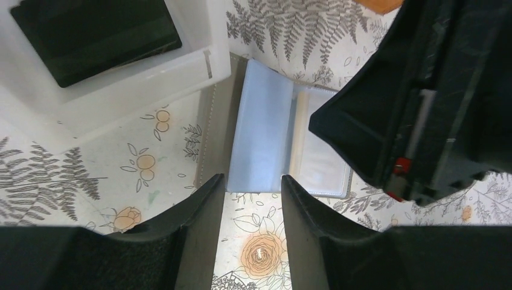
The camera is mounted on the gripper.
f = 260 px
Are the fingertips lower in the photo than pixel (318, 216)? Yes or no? No.
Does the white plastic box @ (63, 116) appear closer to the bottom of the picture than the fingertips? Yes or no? No.
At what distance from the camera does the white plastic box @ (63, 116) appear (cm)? About 13.7 centimetres.
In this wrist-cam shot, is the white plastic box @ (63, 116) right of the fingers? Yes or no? No.
